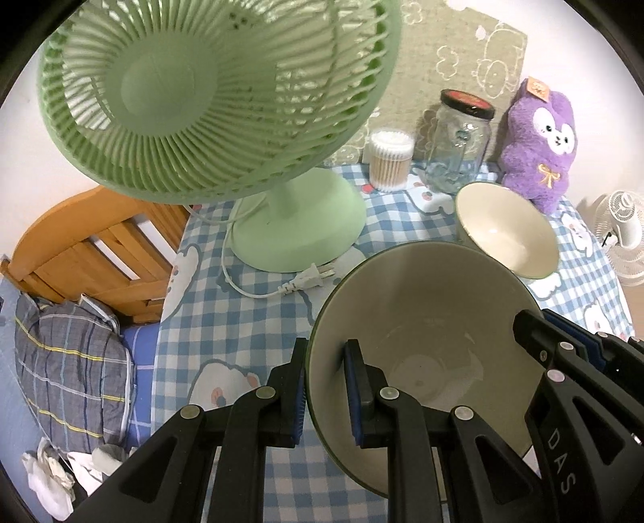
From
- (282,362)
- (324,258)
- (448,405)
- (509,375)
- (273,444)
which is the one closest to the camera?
(273,444)

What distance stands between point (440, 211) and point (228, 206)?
29.1 centimetres

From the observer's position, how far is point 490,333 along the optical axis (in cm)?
12.3

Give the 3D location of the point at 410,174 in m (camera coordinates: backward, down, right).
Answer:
(-0.328, -0.159, 0.127)

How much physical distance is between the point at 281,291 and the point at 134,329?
2.120ft

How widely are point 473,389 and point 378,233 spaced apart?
0.641ft

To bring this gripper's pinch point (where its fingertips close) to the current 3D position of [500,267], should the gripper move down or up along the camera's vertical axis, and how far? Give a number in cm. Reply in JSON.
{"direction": "up", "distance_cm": 4.2}

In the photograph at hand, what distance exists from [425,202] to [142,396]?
0.749 metres

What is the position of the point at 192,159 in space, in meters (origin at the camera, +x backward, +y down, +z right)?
(-0.099, -0.061, -0.066)

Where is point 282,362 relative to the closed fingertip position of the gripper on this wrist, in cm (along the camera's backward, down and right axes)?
(-7.8, 3.7, -3.7)

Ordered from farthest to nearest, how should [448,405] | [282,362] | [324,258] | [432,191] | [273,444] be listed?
[432,191] > [324,258] > [282,362] > [448,405] > [273,444]

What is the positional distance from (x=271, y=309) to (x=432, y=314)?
0.495 feet

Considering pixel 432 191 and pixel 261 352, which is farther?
pixel 432 191

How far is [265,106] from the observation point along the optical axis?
3.31 inches

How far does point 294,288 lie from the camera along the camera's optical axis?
23.9 cm

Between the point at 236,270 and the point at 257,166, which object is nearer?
the point at 257,166

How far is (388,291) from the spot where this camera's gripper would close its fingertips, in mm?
45

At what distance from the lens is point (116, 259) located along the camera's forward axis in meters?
0.427

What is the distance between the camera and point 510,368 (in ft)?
0.359

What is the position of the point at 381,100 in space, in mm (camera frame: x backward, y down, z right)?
(-262, -244, 76)

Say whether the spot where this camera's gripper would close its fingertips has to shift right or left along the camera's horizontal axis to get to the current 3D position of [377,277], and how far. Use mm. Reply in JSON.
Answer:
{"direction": "right", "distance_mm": 27}

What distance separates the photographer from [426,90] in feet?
0.803

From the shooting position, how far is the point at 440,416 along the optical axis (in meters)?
0.069

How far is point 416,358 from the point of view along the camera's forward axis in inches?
5.72

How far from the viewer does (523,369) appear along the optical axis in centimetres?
10.0

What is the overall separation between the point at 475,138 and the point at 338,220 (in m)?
0.200
